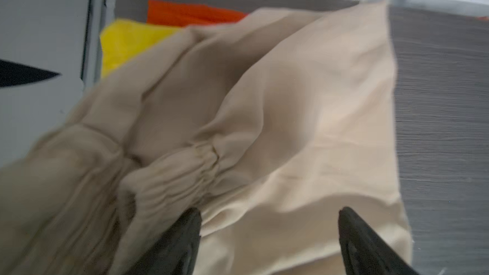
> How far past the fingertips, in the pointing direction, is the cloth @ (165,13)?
0.168 metres.
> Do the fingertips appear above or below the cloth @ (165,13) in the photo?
Below.
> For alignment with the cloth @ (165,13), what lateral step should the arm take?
Left by 0.108 metres.
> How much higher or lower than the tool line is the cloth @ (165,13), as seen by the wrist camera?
Up by 0.088 metres.
